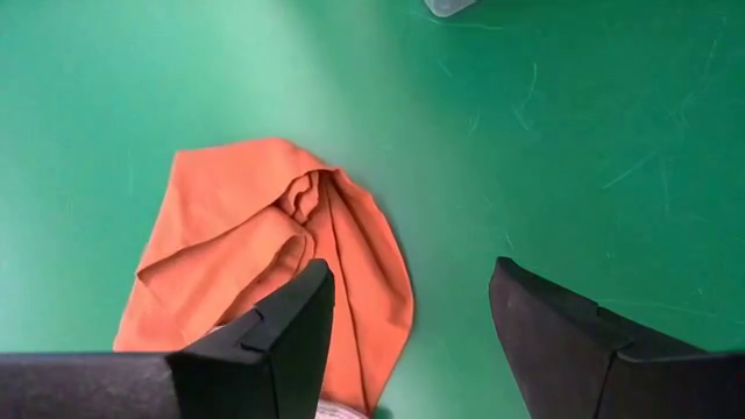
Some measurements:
How far are the pincers' tips from the orange towel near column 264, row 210? [inches]
=> Roughly 6.4 inches
